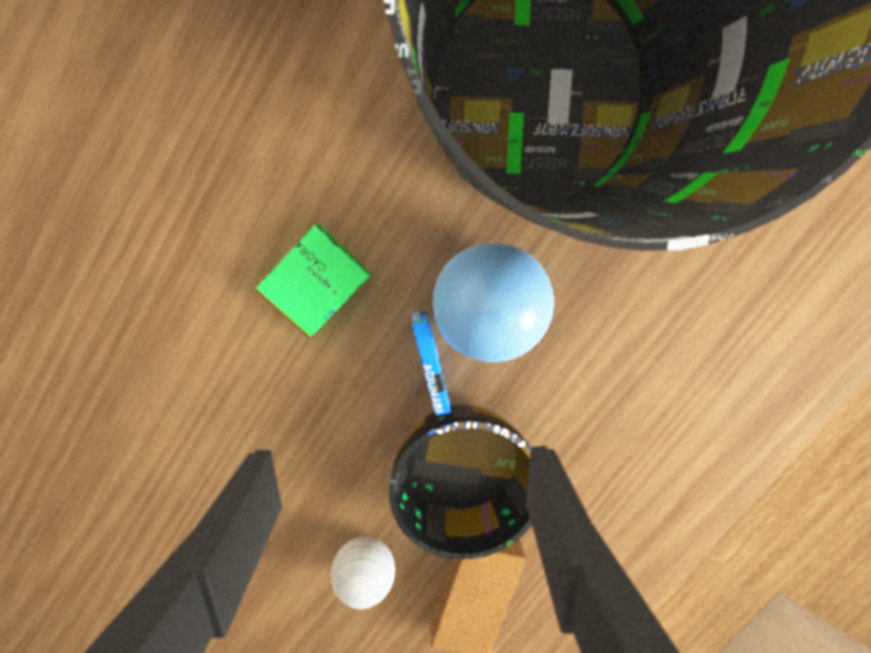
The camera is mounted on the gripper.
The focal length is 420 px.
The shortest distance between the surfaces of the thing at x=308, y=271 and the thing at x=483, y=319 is 41 millimetres.
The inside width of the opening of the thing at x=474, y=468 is 88 millimetres.
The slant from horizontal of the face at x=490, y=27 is 0°.
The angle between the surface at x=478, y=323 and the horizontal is 23°.
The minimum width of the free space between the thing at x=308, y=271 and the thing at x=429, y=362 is 36 millimetres.
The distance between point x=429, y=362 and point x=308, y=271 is 90 millimetres.
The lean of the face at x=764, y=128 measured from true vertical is 7°.
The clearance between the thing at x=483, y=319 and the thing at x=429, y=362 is 4 millimetres.
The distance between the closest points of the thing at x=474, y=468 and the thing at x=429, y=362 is 5 millimetres.
